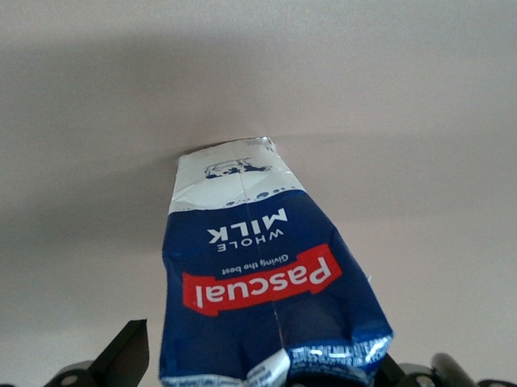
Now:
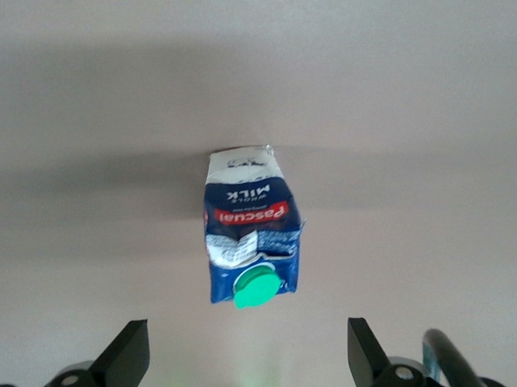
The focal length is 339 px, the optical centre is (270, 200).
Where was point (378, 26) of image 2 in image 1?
out of view
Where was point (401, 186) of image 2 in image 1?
[456, 182]
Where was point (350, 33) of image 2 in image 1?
out of view
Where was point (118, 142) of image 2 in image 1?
[29, 152]
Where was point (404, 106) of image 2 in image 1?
[464, 63]
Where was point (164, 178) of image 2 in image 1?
[110, 199]
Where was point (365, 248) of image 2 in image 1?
[406, 270]
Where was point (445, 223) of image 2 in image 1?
[516, 228]
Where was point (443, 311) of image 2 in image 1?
[507, 337]
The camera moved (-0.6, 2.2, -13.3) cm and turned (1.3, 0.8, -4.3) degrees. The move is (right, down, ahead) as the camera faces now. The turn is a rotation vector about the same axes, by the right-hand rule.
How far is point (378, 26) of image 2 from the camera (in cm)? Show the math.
In image 1: out of view, so can't triangulate
Estimated depth: about 34.8 cm
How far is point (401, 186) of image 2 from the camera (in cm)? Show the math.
In image 1: (456, 182)
Lens distortion: small
Corrected for the turn = (456, 182) rotated by (-1.3, -0.8, 4.3) degrees = (450, 204)
Parallax in x = 450 - 401 = 49 px
Pixels from centre = 450 - 270 = 180 px
Depth = (focal length * move right - pixels from centre * move ahead) / parallax = (339 * (-0.6) - 180 * (-13.3)) / 49 = (-203.4 - (-2394)) / 49 = 2190.6 / 49 = 44.7 cm
